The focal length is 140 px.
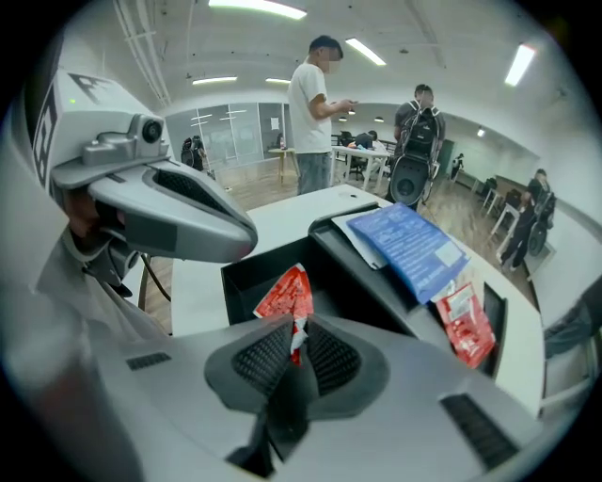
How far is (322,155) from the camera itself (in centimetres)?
87.6

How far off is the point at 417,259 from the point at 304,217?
0.865ft

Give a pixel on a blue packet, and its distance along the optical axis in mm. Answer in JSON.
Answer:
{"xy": [414, 247], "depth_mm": 121}

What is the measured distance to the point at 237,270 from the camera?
6.20 inches

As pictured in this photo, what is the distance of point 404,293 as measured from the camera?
4.17 inches

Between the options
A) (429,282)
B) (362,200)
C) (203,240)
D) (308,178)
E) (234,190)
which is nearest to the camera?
(203,240)

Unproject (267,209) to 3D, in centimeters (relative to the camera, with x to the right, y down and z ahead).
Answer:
(-9.6, -9.3, 37.4)

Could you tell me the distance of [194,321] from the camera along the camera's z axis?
5.76 inches

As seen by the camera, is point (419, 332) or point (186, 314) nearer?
point (419, 332)

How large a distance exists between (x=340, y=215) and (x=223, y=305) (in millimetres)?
198

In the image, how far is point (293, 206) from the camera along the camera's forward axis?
38.5 cm

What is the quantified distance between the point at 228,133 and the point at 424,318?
17.759ft

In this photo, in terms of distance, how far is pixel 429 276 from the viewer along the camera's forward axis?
3.87 inches

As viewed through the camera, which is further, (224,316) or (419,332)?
(224,316)

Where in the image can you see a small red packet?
[287,297]

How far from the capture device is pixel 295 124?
0.761 m

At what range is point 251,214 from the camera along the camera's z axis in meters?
0.357

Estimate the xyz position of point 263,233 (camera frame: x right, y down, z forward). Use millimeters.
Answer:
(-82, -21, 292)

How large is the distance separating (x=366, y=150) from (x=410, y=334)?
108.36 inches
